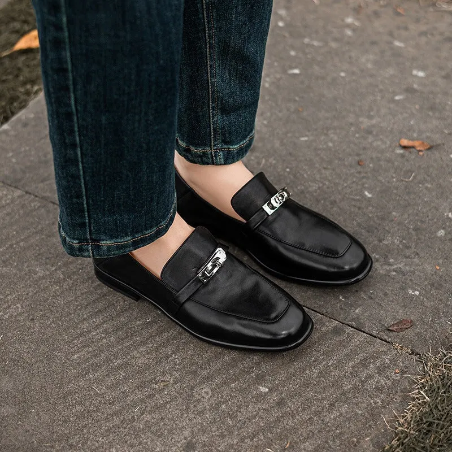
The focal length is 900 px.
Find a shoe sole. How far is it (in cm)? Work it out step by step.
Position in the image: (138, 296)
Edges: (95, 276), (292, 349)
Size in the image = sqrt((292 - 95)^2 + (349 - 276)^2) = 210 px
Actual size ≈ 23.3 cm
Depth = focal length * actual size / size in the image = 900 * 23.3 / 210 = 99.9 cm
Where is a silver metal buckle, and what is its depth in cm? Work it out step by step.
Position in the image: (212, 265)
Edges: (200, 279), (224, 250)
Size in the image = sqrt((224 - 200)^2 + (279 - 250)^2) = 38 px
Actual size ≈ 4.0 cm
Depth = focal length * actual size / size in the image = 900 * 4.0 / 38 = 94.7 cm
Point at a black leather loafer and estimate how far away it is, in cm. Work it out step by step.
Position in the image: (212, 296)
Edges: (94, 259), (311, 330)
Size in the image = sqrt((311 - 94)^2 + (330 - 259)^2) = 228 px
Actual size ≈ 23.9 cm
Depth = focal length * actual size / size in the image = 900 * 23.9 / 228 = 94.3 cm
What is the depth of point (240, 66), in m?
0.93
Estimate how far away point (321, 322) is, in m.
0.98
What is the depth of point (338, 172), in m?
1.17
